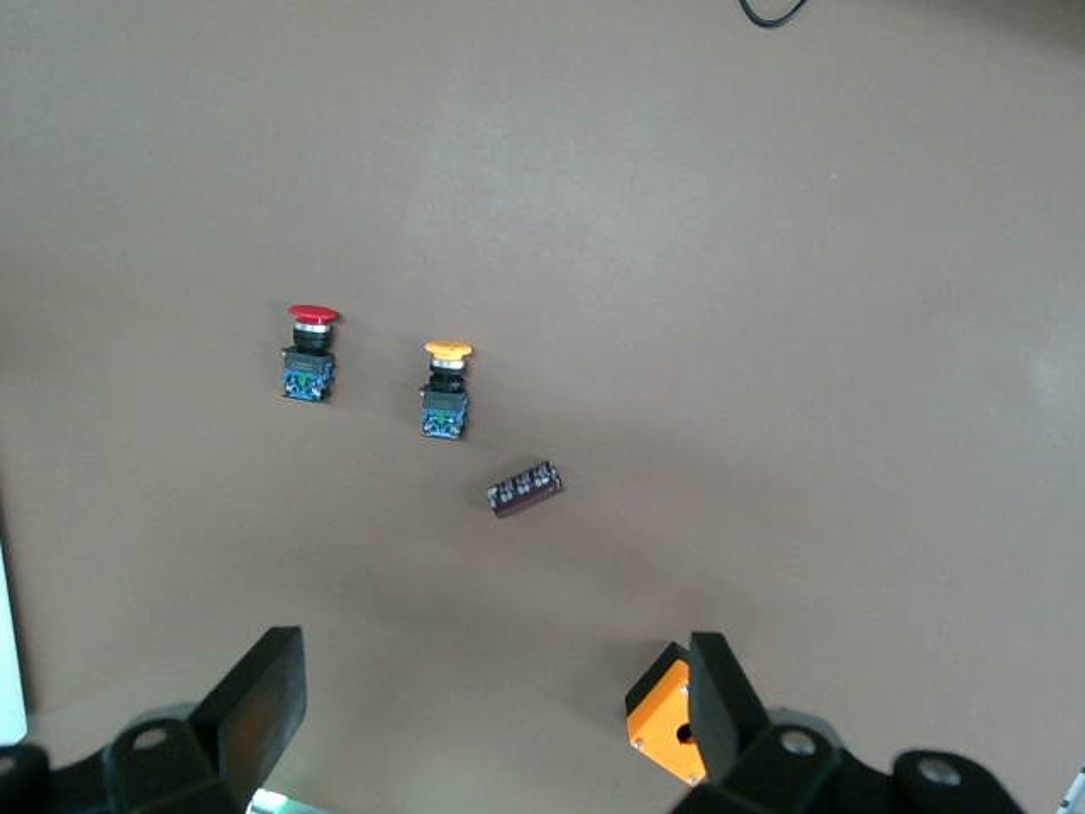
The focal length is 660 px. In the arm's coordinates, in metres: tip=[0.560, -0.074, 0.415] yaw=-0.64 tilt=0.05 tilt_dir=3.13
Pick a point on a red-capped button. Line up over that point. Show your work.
Red-capped button: at (314, 314)
Spot straight below the gripper: (550, 407)
Error right in the image ≈ -0.195 m
Error up in the image ≈ 0.084 m
Image right, in the arm's axes = (cos(yaw), sin(yaw)) = (cos(-0.64), sin(-0.64)) = (0.802, -0.597)
Image up, in the arm's axes = (-sin(yaw), cos(yaw)) = (0.597, 0.802)
Move = error right · image right + error up · image up = -0.195 · (0.802, -0.597) + 0.084 · (0.597, 0.802) = (-0.106, 0.184) m
Target = tip + move = (0.560, -0.074) + (-0.106, 0.184) = (0.454, 0.110) m
Distance to move = √((-0.106)² + 0.184²) = 0.212 m
Lined up already (within 0.02 m)? 0.212 ≥ 0.02, so no
